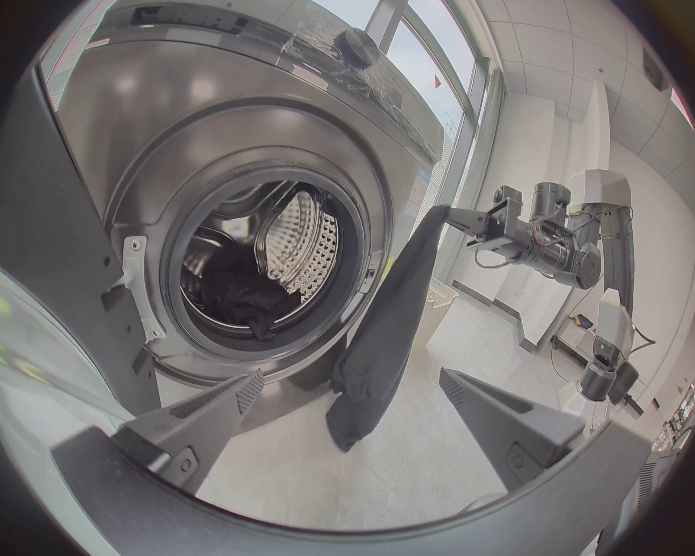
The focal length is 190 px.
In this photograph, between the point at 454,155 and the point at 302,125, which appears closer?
the point at 302,125

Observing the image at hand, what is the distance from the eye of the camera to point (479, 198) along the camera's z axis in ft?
6.115

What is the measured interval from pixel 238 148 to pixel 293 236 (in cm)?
44.5

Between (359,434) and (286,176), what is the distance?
61.6cm

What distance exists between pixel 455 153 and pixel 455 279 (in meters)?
1.522

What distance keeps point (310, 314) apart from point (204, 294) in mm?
291

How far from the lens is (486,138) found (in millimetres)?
1518

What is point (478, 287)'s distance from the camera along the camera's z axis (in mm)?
2068

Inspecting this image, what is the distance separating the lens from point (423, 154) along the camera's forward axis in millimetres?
315

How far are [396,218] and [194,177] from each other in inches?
13.20

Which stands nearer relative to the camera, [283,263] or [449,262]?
[283,263]

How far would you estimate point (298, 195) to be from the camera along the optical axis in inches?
20.87

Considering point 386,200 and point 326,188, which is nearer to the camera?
point 326,188

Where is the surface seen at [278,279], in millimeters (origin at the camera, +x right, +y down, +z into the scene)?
(-225, 6, 598)

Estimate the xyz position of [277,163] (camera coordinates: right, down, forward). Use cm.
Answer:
(-7.6, -12.5, 17.8)

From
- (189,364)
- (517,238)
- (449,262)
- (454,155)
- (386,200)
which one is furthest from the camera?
(449,262)

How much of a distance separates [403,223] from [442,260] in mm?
1935

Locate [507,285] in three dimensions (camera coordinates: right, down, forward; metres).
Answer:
(2.038, 0.098, 1.944)

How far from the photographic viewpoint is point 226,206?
1.254 ft

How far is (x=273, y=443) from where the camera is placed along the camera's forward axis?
384mm

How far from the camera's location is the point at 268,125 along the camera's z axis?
0.152 metres

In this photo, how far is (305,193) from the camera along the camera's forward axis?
54.3 centimetres

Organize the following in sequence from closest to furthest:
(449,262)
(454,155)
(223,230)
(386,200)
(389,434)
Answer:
(386,200) < (223,230) < (389,434) < (454,155) < (449,262)
